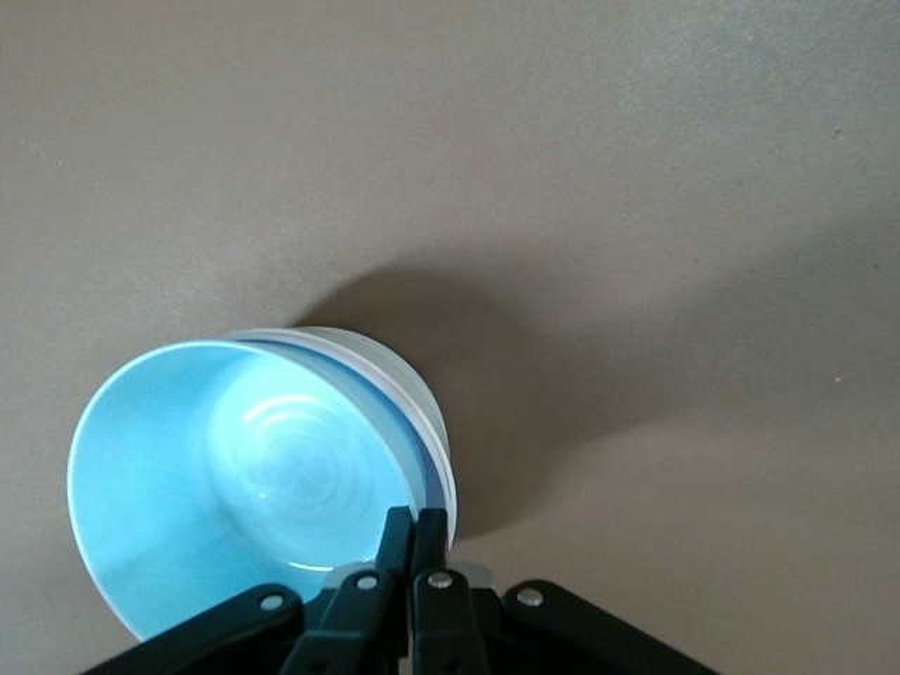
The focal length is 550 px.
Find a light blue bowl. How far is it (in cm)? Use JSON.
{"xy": [235, 467], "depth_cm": 20.2}
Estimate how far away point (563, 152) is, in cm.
18.2
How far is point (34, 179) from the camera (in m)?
0.219
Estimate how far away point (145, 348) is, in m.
0.232
